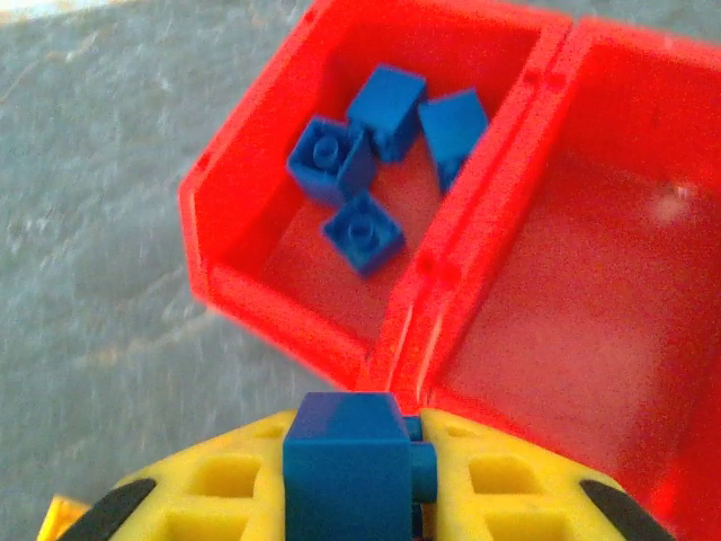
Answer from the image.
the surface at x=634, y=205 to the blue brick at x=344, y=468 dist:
0.220 m
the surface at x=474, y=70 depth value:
0.221 m
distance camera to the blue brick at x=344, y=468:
0.067 m
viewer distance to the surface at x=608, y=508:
0.057 m
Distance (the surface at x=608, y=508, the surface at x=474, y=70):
0.211 m
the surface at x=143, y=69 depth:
0.351 m
